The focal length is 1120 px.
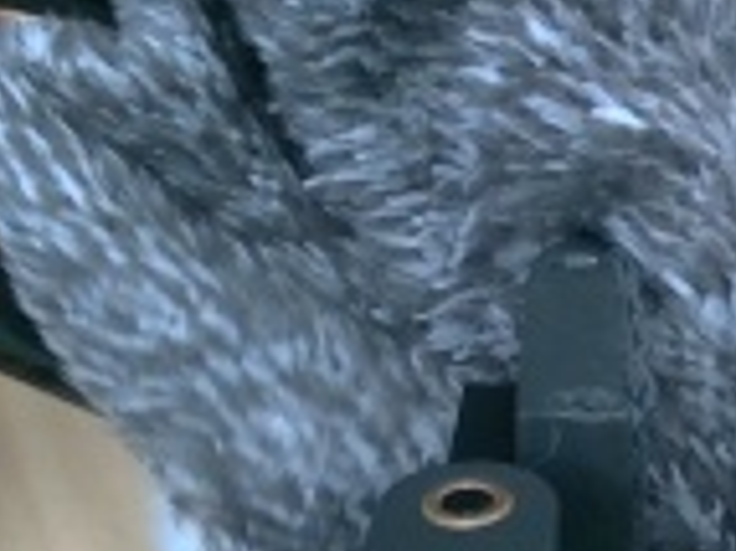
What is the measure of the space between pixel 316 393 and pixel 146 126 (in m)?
0.04

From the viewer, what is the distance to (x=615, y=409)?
0.250 feet

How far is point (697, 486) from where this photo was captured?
91 mm

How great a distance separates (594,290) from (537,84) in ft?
0.09

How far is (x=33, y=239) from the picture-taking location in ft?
0.40

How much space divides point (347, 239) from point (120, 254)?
2.3 cm

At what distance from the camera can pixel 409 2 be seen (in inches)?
4.75

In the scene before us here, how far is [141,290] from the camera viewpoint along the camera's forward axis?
0.12m

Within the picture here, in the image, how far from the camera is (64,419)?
249 millimetres

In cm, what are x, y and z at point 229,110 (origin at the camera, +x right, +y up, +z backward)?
(-1.5, 1.8, -13.0)

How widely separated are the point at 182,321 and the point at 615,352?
0.05m

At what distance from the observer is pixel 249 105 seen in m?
0.13

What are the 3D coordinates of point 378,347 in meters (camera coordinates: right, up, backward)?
(0.002, -0.008, -0.122)

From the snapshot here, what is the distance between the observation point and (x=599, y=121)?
107 millimetres

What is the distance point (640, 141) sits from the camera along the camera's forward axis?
105 millimetres

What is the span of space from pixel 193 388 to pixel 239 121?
0.03 meters

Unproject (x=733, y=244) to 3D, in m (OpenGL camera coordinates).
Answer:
(0.034, 0.003, -0.101)

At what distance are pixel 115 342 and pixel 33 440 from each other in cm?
13.8
